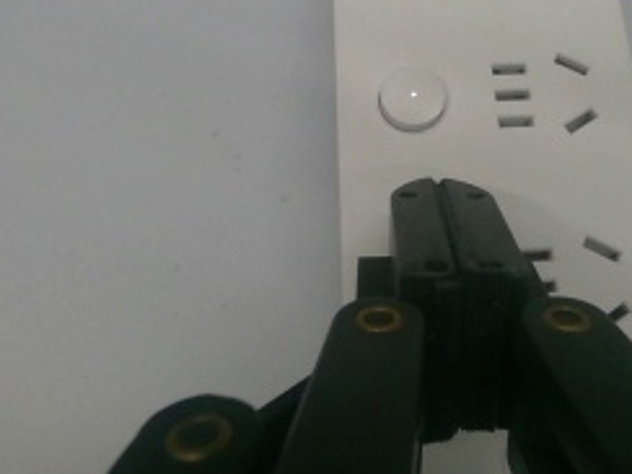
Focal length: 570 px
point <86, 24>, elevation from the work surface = 0 millimetres.
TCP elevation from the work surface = 37 millimetres.
